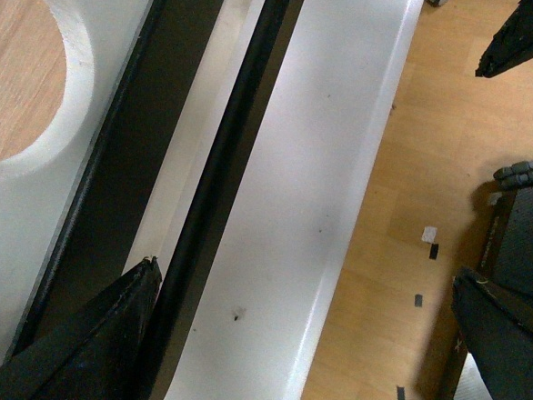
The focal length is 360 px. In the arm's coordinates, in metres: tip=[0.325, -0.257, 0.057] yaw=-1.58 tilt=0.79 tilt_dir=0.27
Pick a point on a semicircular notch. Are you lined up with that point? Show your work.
Semicircular notch: at (27, 182)
Where the gripper would land if lowered vertically: (338, 269)
Error right in the picture ≈ -0.056 m
Error up in the picture ≈ 0.016 m
Picture right, in the arm's axes = (cos(yaw), sin(yaw)) = (cos(-1.58), sin(-1.58)) = (-0.009, -1.000)
Picture up, in the arm's axes = (-sin(yaw), cos(yaw)) = (1.000, -0.009)
Move = error right × picture right + error up × picture up = -0.056 × (-0.009, -1.000) + 0.016 × (1.000, -0.009) = (0.017, 0.056) m
New position = tip + move = (0.325, -0.257) + (0.017, 0.056) = (0.342, -0.201) m
Length of the move = √(0.017² + 0.056²) = 0.059 m
Lined up (within 0.02 m)? 0.059 ≥ 0.02, so no
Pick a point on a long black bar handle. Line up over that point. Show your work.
Long black bar handle: at (223, 164)
Where the gripper would land if lowered vertically: (338, 269)
Error right in the picture ≈ -0.017 m
Error up in the picture ≈ 0.024 m
Picture right, in the arm's axes = (cos(yaw), sin(yaw)) = (cos(-1.58), sin(-1.58)) = (-0.009, -1.000)
Picture up, in the arm's axes = (-sin(yaw), cos(yaw)) = (1.000, -0.009)
Move = error right × picture right + error up × picture up = -0.017 × (-0.009, -1.000) + 0.024 × (1.000, -0.009) = (0.024, 0.017) m
New position = tip + move = (0.325, -0.257) + (0.024, 0.017) = (0.349, -0.240) m
Length of the move = √(0.024² + 0.017²) = 0.029 m
Lined up to begin with (within 0.02 m)? 0.029 ≥ 0.02, so no
